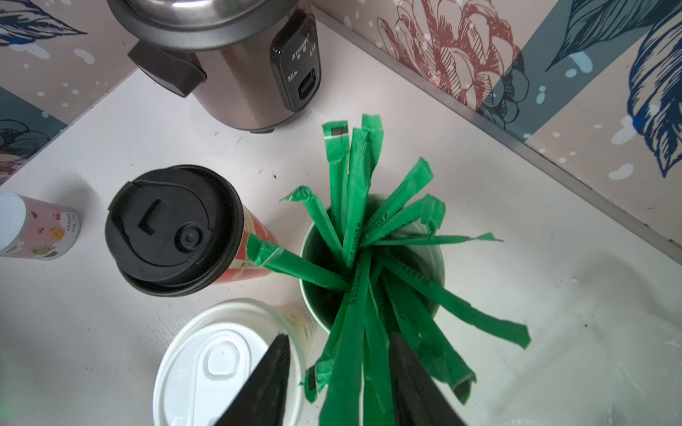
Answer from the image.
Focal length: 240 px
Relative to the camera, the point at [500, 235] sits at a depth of 33.0 cm.
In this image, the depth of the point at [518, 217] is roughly 33.6 cm.
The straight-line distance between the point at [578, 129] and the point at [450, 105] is 17.0 cm.
